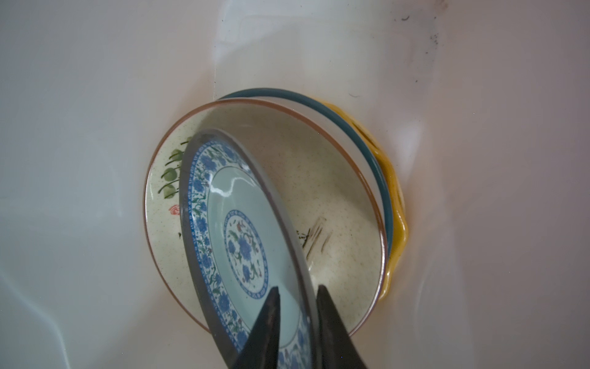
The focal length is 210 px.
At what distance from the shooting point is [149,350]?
170 mm

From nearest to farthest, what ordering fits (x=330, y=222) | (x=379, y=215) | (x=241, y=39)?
(x=379, y=215)
(x=330, y=222)
(x=241, y=39)

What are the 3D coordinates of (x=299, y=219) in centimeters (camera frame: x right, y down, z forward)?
(0.3, 2.6, 14.9)

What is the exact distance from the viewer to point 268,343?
64mm

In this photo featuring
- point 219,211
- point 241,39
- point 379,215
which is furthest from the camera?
point 241,39

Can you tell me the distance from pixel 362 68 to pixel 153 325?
0.881ft

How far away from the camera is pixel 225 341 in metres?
0.164

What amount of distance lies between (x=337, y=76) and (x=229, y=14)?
0.109 m

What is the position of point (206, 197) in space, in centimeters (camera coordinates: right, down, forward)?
(-6.8, 1.2, 16.0)

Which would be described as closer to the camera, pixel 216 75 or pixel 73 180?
pixel 73 180

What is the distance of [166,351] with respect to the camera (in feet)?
0.569

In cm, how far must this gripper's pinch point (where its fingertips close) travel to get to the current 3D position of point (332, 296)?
6.1

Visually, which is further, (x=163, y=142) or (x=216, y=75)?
(x=216, y=75)

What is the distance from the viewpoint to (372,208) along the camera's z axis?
0.116m

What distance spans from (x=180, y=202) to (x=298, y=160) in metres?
0.103

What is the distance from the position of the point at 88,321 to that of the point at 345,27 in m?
0.272

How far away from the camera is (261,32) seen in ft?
0.587

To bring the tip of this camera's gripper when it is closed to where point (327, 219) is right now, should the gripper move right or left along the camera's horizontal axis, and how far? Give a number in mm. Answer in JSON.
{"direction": "right", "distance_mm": 21}

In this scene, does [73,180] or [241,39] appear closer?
[73,180]

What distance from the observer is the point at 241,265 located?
16.6 centimetres

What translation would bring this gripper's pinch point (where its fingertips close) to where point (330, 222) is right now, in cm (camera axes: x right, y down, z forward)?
(2.3, -2.5, 4.5)

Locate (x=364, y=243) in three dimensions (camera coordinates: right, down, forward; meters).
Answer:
(0.043, 0.036, 0.128)

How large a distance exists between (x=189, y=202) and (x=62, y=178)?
6.9 centimetres

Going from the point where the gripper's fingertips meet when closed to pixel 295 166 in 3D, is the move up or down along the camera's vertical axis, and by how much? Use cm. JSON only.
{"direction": "up", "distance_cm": 5.9}

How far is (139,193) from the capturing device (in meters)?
0.158

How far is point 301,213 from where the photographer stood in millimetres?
147

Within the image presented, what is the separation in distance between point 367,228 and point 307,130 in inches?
2.53
